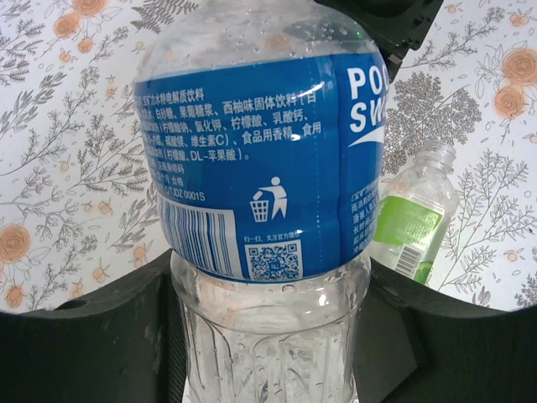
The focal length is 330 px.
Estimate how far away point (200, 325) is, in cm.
9.5
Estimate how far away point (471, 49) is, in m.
0.34
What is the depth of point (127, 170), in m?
0.35
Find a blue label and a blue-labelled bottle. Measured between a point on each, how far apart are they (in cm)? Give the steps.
Blue label: at (263, 151), depth ~ 6.5 cm
Blue-labelled bottle: at (260, 94), depth ~ 6.2 cm
Difference in the image plane ~ 1.0 cm
Depth difference = 6.5 - 6.2 = 0.3 cm
Straight-line distance = sqrt(difference in the image plane**2 + depth difference**2) = sqrt(1.0**2 + 0.3**2) = 1.0 cm
